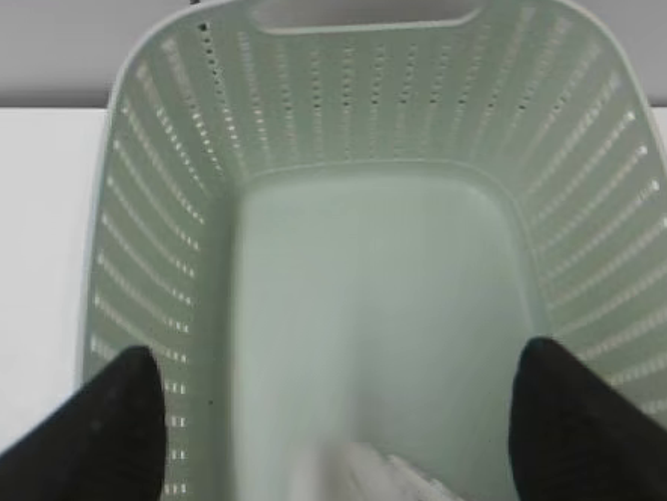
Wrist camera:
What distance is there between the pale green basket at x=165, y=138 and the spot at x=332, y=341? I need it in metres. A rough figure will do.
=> Just about 0.09 m.
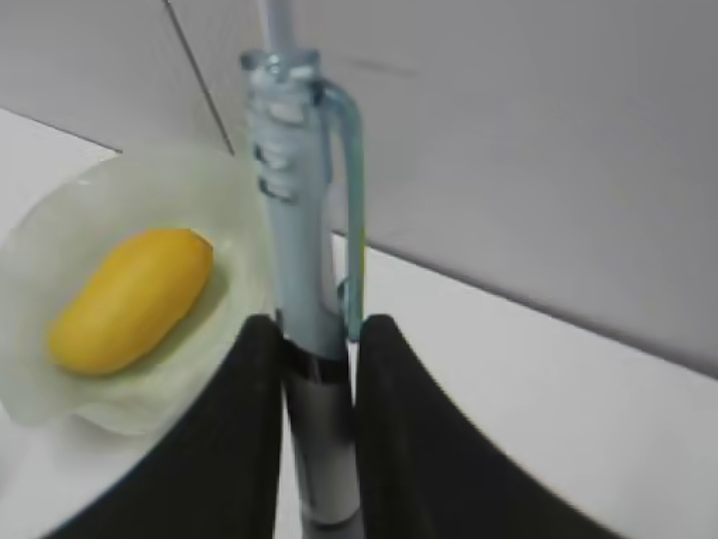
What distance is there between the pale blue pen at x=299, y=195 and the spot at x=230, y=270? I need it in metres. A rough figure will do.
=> Just about 0.39 m.
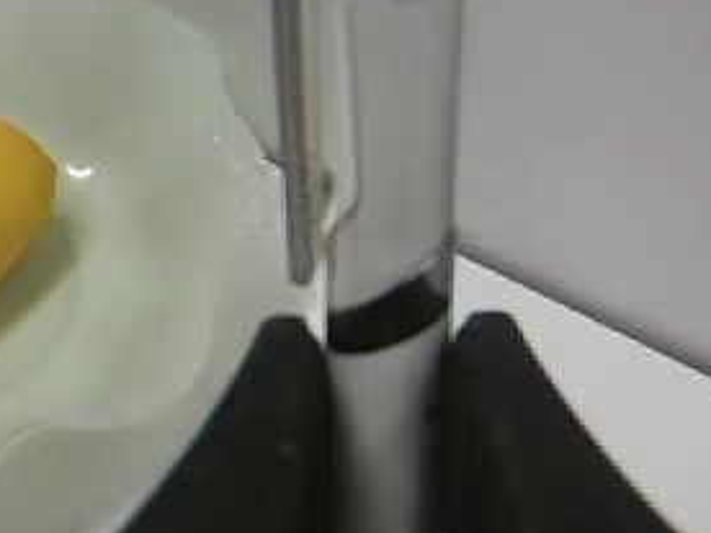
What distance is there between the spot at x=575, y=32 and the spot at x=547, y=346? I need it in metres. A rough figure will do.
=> Just about 0.11 m.
